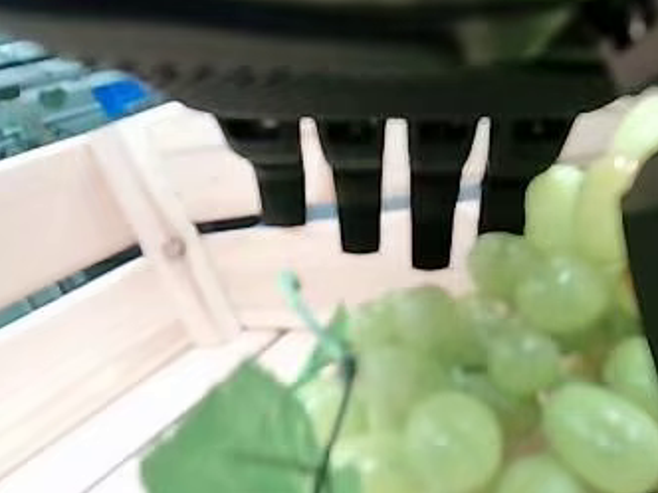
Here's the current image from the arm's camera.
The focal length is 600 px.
Query: Depth check: which is nearer the camera, pixel x=222, y=458 or pixel x=548, y=36?
Result: pixel x=548, y=36
Query: Need to know the nearer one: pixel x=6, y=4 or pixel x=232, y=288.
Result: pixel x=6, y=4
Query: What's the depth of pixel x=557, y=347 in this frame (millimetres)? No need to be exact. Digits only.
Result: 143
Query: Looking at this photo, what's the depth of pixel x=2, y=420 (millimetres)? No need to be exact. Digits only.
Result: 289
Query: Guess how far pixel x=189, y=216 is from the lens. Give it in millimetres. No need to be exact. Digits only.
Result: 329
